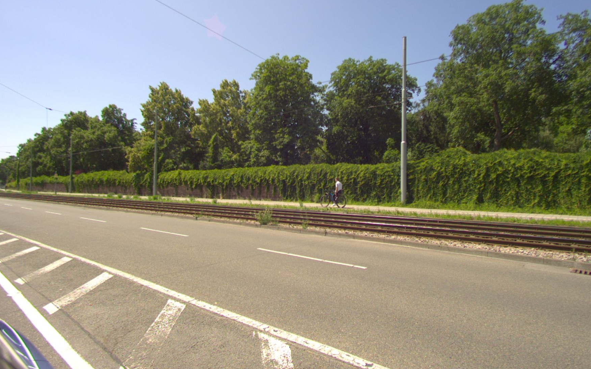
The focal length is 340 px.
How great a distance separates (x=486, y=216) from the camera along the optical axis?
565 inches

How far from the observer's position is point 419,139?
4212cm

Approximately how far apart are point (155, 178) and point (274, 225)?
33588mm

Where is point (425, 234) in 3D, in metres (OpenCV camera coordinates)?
(3.88, 1.46, 10.17)

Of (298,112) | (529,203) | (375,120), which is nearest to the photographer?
(529,203)

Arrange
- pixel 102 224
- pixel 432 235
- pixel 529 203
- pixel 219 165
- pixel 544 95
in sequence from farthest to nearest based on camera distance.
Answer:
pixel 219 165 > pixel 544 95 > pixel 529 203 > pixel 102 224 > pixel 432 235

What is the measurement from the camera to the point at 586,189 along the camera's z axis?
15.7 meters

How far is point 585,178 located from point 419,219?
8.13m

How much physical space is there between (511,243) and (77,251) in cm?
1055

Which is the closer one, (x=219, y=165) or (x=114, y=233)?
(x=114, y=233)

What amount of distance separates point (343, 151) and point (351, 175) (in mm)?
9679

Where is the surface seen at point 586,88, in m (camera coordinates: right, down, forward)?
(17.07, -5.48, 19.92)

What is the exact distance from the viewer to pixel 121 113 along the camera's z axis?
72.4 m

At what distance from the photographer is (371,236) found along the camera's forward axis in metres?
9.97

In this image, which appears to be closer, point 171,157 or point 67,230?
point 67,230

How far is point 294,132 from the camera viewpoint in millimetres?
34938

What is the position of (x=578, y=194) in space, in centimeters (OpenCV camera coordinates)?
(1323, 45, 1592)

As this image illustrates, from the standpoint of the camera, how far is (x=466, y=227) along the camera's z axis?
12.2 m

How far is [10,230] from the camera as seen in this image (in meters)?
11.4

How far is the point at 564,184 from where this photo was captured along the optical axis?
16.3m

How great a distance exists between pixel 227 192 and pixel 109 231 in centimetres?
2209

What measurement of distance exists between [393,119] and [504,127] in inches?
349
